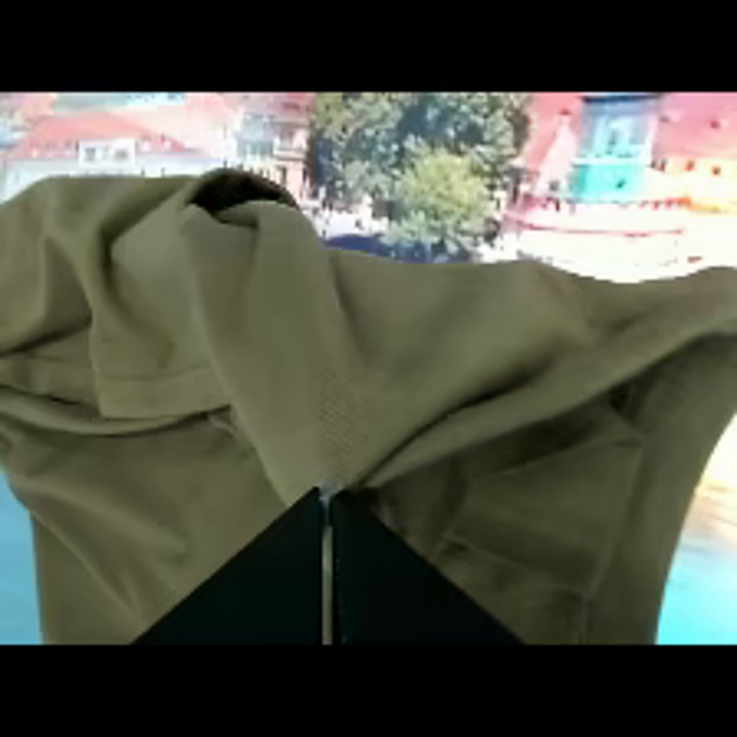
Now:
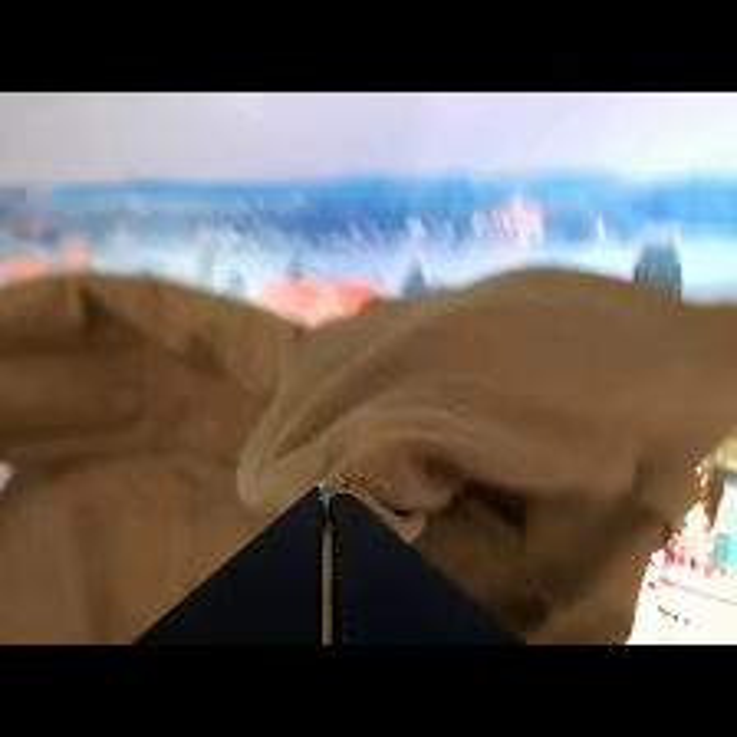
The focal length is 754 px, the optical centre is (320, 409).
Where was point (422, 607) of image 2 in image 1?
on the gripper
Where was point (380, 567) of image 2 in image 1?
on the gripper
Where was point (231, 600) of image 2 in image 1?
on the gripper
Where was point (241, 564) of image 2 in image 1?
on the gripper
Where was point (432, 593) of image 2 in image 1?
on the gripper
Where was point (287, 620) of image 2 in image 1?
on the gripper
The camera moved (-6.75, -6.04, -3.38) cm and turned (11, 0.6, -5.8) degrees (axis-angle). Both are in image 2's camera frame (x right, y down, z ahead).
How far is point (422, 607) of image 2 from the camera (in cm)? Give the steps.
In image 1: it moves with the camera, so can't triangulate
Estimated depth ~ 13.1 cm
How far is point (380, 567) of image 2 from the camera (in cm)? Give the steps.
In image 1: it moves with the camera, so can't triangulate
Estimated depth ~ 14.6 cm
